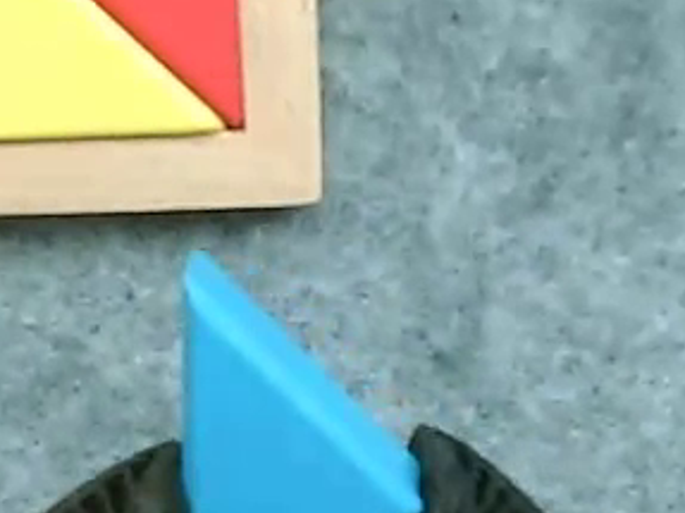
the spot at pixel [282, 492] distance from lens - 11.2 centimeters
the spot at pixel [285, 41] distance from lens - 13.3 centimeters
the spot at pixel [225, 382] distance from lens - 11.0 centimeters
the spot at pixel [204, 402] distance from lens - 11.1 centimeters
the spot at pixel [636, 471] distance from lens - 15.3 centimeters
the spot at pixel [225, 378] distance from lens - 11.0 centimeters
